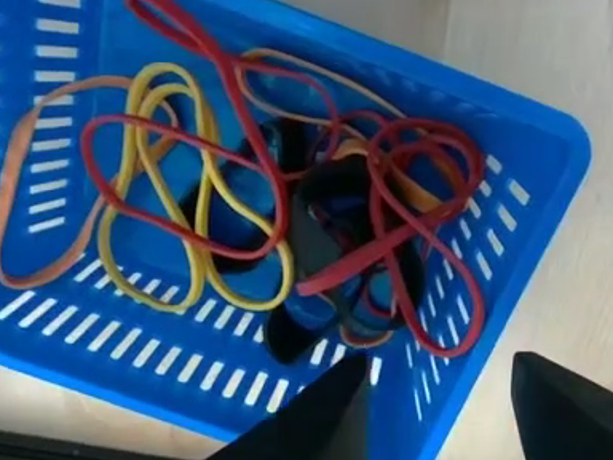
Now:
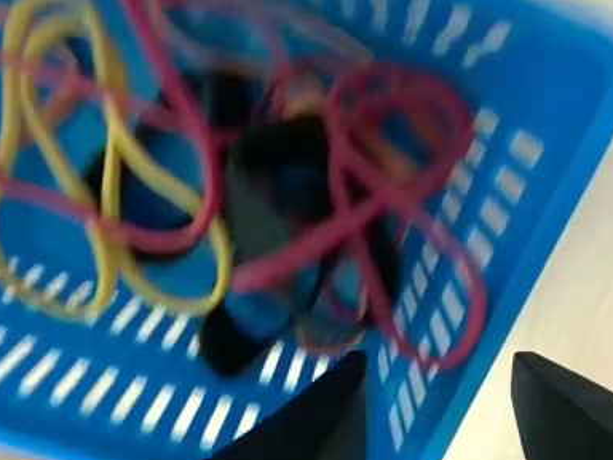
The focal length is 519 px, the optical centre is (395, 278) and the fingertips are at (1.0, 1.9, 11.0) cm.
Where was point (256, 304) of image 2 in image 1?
[309, 306]
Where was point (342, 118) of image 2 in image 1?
[380, 161]
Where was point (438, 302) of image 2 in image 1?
[451, 307]
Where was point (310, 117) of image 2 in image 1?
[356, 159]
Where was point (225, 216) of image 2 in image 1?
[288, 237]
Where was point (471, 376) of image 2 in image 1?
[473, 364]
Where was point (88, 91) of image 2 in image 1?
[189, 137]
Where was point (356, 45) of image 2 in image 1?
[390, 107]
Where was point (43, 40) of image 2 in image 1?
[156, 99]
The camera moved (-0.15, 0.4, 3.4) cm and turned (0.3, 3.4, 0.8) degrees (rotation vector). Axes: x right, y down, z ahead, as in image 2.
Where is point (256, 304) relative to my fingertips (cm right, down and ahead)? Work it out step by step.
Same point in image 1: (309, 306)
Lens distortion: small, but there's too little parallax to triangulate reliably
Depth by eye ≈ 12.6 cm
Right of the camera = (x − centre x) × depth / focal length = (256 − 395) × 12.6 / 519 = -3.4 cm
Down from the camera = (y − centre y) × depth / focal length = (304 − 278) × 12.6 / 519 = 0.6 cm
From the fingertips = (right, down, depth) − fingertips = (-3.4, 0.6, 12.6) − (1.0, 1.9, 11.0) = (-4.4, -1.3, 1.6) cm
Between the fingers? no
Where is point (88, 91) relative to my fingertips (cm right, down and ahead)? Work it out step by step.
Same point in image 1: (189, 137)
Lens distortion: small
With the camera's turn undone = (189, 137) rotated by (-0.3, -3.4, -0.8) degrees = (151, 139)
Disparity in x = 151 − 88 = 63 px
Pixels from centre = 151 − 395 = -244 px
Depth = (focal length × move right − pixels from centre × move ahead) / disparity = (519 × (-0.15) − (-244) × 3.4) / 63 = (-77.85 − (-829.6)) / 63 = 751.75 / 63 = 11.9 cm
Right of the camera = (x − centre x) × depth / focal length = (88 − 395) × 11.9 / 519 = -7.0 cm
Down from the camera = (y − centre y) × depth / focal length = (91 − 278) × 11.9 / 519 = -4.3 cm
From the fingertips = (right, down, depth) − fingertips = (-7.0, -4.3, 11.9) − (1.0, 1.9, 11.0) = (-8.0, -6.2, 0.9) cm
Between the fingers? no
